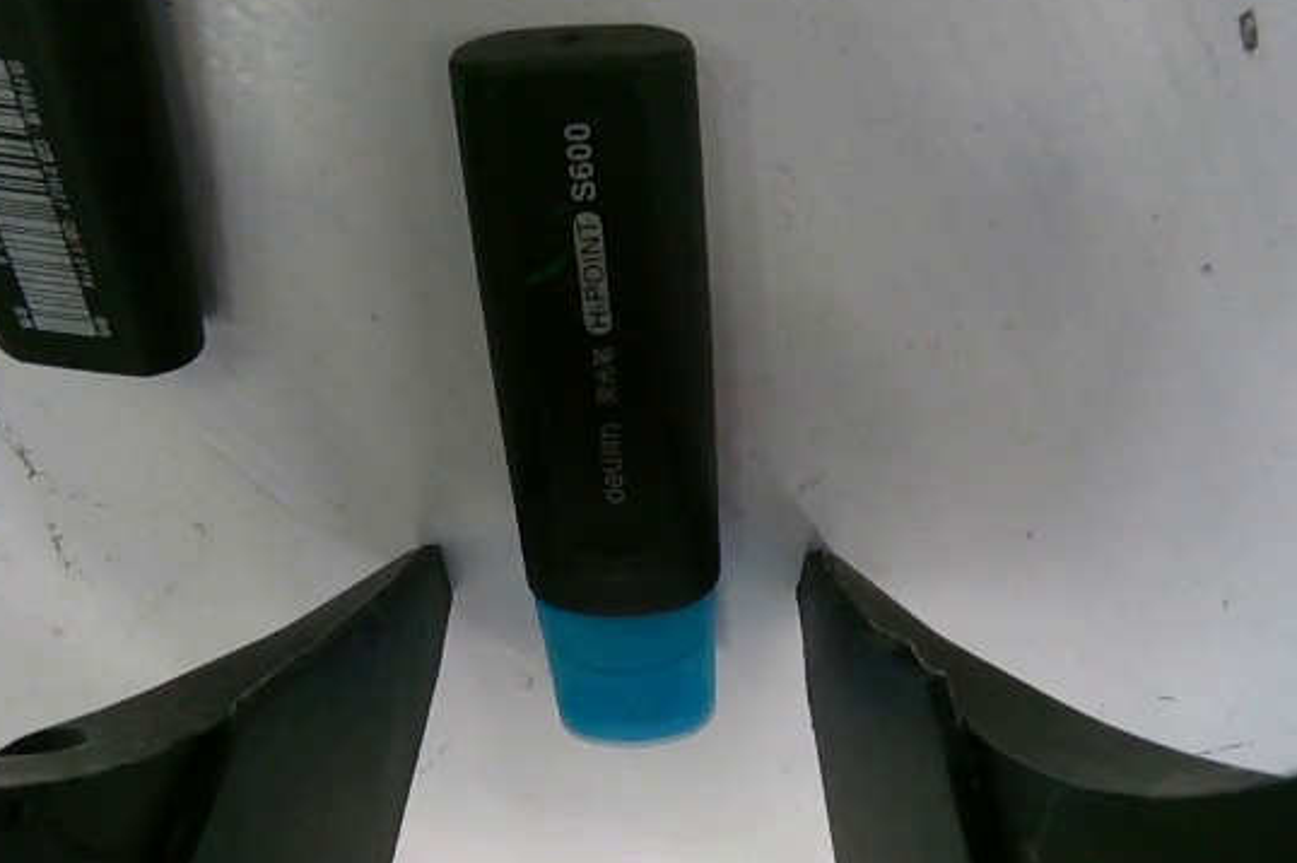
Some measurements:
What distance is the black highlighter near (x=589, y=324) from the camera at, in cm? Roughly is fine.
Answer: 10 centimetres.
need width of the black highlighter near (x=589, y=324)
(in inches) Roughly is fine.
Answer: 1 inch.
